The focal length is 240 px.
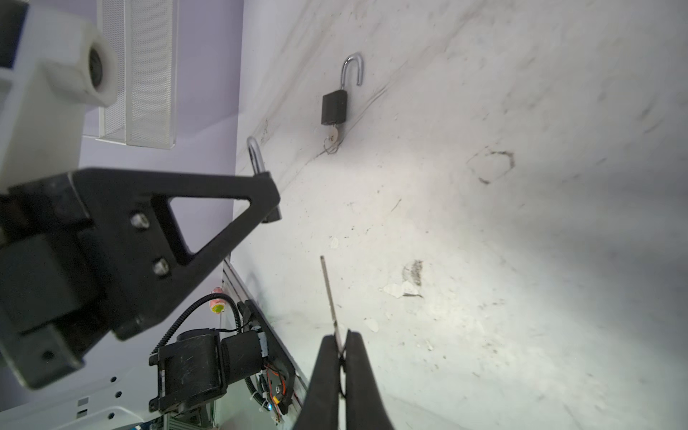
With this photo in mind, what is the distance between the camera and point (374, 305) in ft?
0.70

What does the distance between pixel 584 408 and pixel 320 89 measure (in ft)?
1.02

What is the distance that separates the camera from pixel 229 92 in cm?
57.3

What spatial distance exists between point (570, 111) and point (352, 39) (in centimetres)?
19.5

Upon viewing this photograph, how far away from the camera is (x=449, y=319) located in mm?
162

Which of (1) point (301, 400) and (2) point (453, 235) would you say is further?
(1) point (301, 400)

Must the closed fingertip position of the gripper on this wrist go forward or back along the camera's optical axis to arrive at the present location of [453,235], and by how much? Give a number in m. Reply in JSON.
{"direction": "forward", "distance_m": 0.066}

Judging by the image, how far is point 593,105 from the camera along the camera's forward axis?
0.360 ft

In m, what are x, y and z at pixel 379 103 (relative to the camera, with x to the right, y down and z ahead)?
(0.034, -0.086, 0.212)

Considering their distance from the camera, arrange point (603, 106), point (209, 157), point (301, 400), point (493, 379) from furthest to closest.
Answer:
1. point (209, 157)
2. point (301, 400)
3. point (493, 379)
4. point (603, 106)

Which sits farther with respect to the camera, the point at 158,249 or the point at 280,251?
the point at 280,251

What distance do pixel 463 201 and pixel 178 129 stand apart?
0.60 m

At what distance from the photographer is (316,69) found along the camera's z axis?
0.963 ft

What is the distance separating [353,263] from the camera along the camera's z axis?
0.777 ft

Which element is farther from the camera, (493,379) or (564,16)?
(493,379)

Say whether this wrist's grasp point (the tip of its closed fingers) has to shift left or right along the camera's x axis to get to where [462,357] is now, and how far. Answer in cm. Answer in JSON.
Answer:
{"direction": "right", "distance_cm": 8.0}

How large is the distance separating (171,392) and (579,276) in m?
0.41

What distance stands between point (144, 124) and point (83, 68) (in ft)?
1.12

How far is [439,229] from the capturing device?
0.17 meters

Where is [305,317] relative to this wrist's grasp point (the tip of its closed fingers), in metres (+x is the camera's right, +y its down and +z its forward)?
(-0.044, 0.081, 0.215)

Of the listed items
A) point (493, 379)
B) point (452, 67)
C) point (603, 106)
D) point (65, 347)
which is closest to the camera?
point (65, 347)

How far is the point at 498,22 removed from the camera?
0.14m

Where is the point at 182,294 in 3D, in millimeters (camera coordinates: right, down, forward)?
(-71, 37, 109)

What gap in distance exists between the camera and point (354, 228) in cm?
23.7

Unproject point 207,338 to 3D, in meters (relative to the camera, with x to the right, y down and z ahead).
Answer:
(-0.186, 0.170, 0.338)

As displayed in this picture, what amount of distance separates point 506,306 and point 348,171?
0.16 metres

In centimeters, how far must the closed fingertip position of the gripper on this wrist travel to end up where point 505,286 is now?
10.4
